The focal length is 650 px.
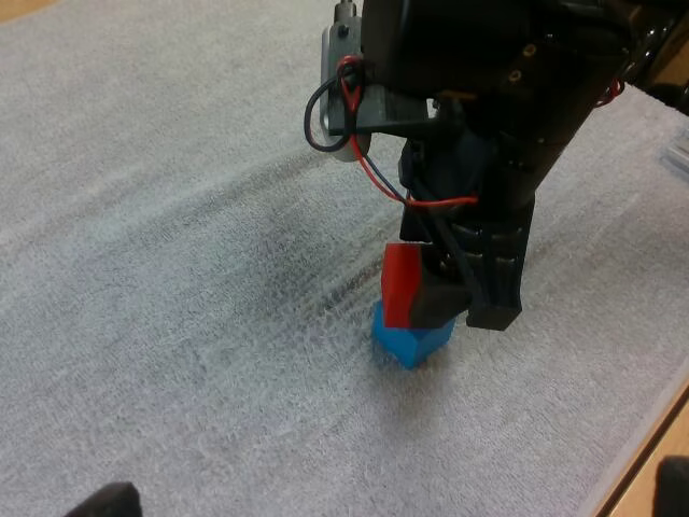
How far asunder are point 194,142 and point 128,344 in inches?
8.40

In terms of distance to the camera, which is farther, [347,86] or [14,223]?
[14,223]

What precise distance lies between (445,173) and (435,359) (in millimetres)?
194

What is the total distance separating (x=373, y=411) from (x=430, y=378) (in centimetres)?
4.9

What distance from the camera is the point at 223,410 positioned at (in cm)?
43.8

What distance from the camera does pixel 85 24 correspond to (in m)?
0.684

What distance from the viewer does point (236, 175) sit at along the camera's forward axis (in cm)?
57.3

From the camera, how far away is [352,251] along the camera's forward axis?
534mm

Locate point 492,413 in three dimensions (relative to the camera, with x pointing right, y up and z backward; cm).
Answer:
(9.3, -9.9, -45.7)

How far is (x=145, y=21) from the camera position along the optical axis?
698 mm

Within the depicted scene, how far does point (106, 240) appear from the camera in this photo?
20.29 inches

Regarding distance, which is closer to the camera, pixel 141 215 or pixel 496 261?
pixel 496 261

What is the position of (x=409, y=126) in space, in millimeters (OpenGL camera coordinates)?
(24, 66, -301)

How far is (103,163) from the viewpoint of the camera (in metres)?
0.565

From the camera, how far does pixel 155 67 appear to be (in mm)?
652

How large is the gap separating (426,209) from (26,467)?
29.1 cm

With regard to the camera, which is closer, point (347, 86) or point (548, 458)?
point (347, 86)

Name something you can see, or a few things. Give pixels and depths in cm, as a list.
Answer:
- blue cube [409, 343]: 44.5 cm
